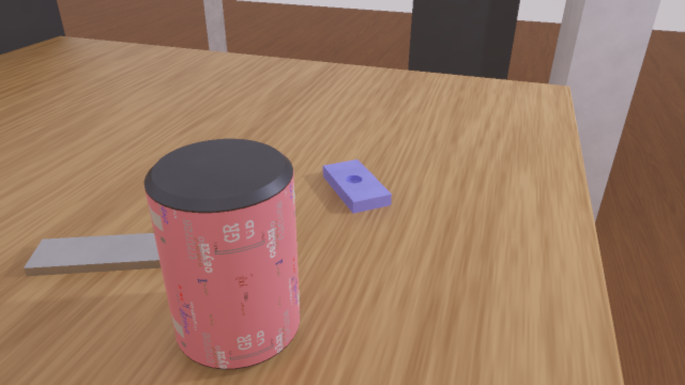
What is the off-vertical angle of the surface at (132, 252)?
About 90 degrees.
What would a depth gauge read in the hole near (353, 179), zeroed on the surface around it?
About 0.2 in.
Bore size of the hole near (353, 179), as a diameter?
About 0.6 in.
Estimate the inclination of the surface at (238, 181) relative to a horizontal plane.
About 0 degrees.
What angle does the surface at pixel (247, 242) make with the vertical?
About 0 degrees.
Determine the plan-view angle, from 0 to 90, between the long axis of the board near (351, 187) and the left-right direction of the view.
About 67 degrees.
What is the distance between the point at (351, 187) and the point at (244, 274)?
About 8.0 in.
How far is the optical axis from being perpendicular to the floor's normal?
About 30 degrees.
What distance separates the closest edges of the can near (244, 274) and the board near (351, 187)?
About 4.3 in.
